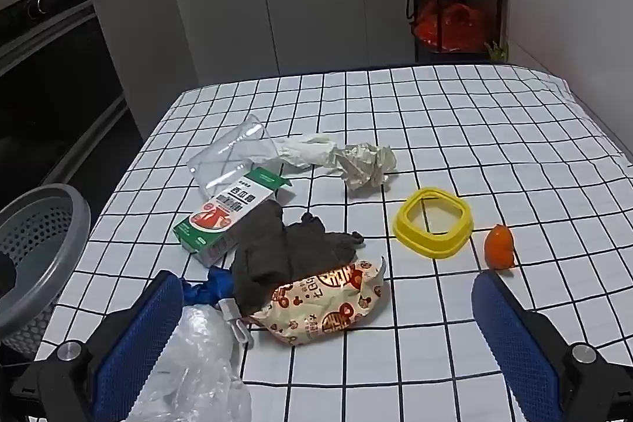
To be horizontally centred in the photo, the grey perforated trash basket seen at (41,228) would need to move right.
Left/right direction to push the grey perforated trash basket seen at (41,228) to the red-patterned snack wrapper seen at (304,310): right.
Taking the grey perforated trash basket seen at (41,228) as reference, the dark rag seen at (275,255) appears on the right side in the photo.
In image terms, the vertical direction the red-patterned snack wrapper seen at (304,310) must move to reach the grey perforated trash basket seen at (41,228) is up.
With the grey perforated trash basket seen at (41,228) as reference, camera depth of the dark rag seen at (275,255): closer.
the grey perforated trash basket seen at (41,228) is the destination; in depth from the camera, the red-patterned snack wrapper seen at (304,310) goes farther
